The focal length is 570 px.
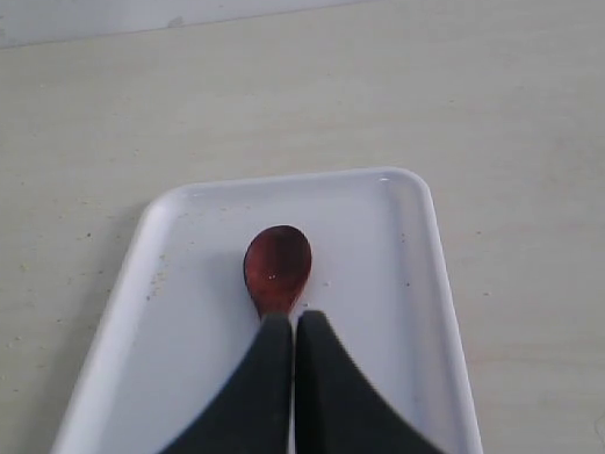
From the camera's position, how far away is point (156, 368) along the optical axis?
31.5 cm

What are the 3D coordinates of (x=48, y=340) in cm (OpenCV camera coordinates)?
(-15.0, 6.7, 34.2)

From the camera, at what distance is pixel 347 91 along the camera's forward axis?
1.627 feet

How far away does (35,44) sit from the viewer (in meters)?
0.670

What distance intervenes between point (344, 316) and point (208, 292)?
0.086m

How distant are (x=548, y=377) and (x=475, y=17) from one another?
39.9 cm

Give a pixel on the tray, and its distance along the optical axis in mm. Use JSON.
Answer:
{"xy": [160, 329], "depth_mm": 335}

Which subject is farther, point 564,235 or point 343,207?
point 343,207

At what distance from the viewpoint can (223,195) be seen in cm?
41.5

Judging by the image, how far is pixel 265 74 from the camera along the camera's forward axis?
21.29 inches

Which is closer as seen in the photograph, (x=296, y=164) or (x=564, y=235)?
(x=564, y=235)

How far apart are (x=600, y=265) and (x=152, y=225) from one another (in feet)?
0.912

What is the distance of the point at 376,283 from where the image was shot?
1.099 ft

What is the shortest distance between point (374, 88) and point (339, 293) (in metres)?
0.227

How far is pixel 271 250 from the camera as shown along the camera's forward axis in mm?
341

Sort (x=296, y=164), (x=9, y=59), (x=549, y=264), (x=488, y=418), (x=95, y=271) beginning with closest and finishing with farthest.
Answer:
1. (x=488, y=418)
2. (x=549, y=264)
3. (x=95, y=271)
4. (x=296, y=164)
5. (x=9, y=59)

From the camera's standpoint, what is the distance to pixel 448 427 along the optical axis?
267mm

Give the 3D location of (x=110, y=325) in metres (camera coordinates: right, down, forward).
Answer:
(-0.110, 0.057, 0.333)

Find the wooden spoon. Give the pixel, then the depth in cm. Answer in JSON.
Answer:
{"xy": [279, 266], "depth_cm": 33.5}
